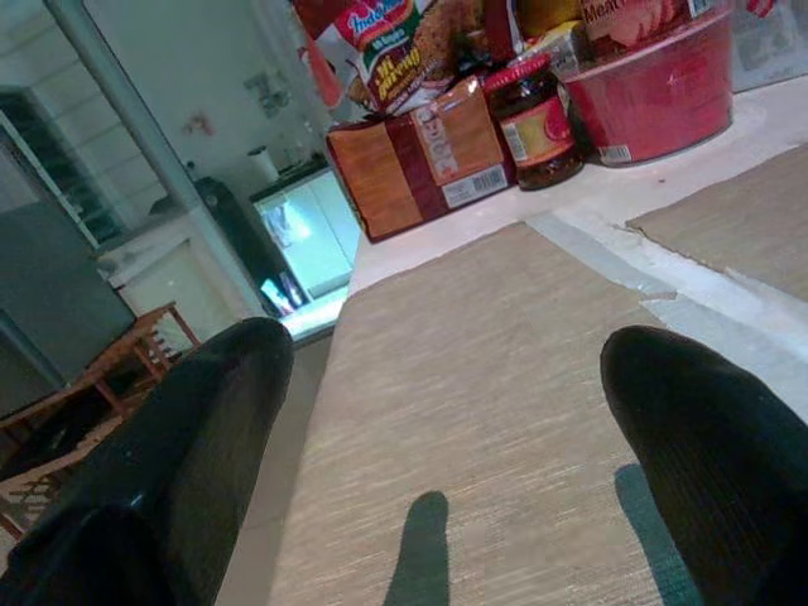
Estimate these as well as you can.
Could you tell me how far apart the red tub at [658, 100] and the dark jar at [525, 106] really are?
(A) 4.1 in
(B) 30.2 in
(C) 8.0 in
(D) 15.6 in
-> A
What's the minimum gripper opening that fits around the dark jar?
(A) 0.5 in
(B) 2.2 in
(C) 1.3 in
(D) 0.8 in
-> B
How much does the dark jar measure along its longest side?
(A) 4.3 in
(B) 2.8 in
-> A
